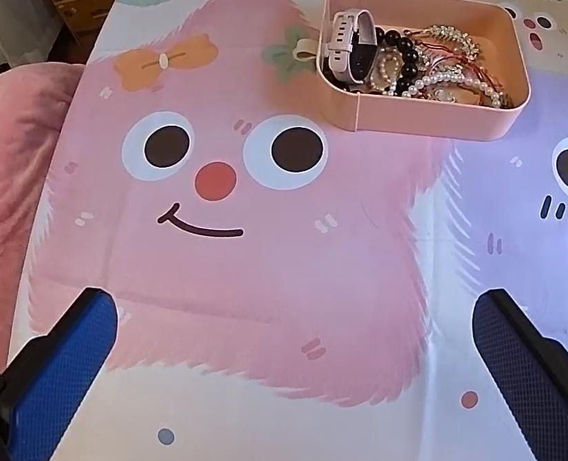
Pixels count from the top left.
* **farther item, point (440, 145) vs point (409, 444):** Point (440, 145)
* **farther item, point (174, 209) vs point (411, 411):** Point (174, 209)
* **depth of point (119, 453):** 273 mm
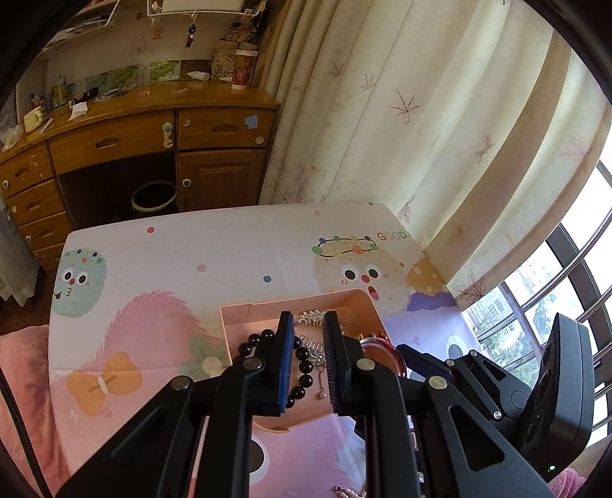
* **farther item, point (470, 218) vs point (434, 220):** Point (434, 220)
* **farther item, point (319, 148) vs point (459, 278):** Point (319, 148)
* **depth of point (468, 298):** 370 mm
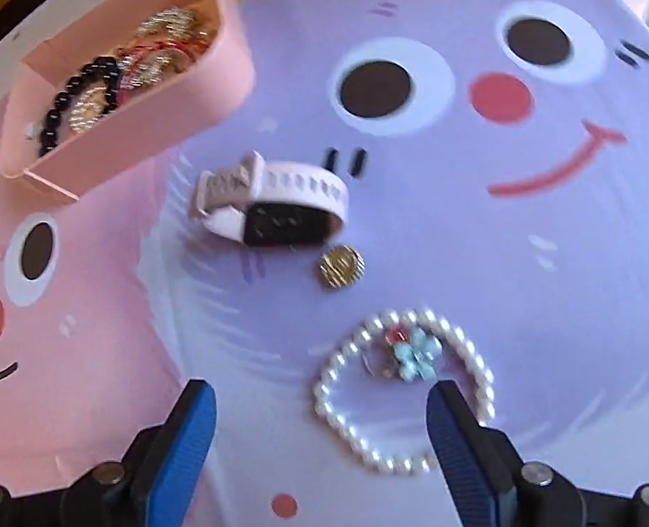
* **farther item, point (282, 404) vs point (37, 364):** Point (37, 364)
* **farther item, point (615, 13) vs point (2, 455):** Point (2, 455)
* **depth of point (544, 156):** 188 mm
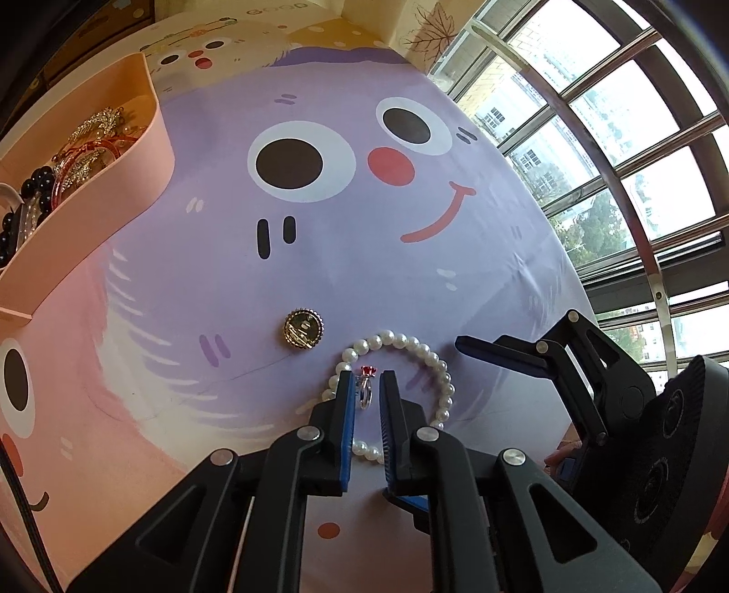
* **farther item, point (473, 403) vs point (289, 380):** Point (473, 403)
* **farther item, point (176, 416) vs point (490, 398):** Point (490, 398)
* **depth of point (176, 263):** 121 mm
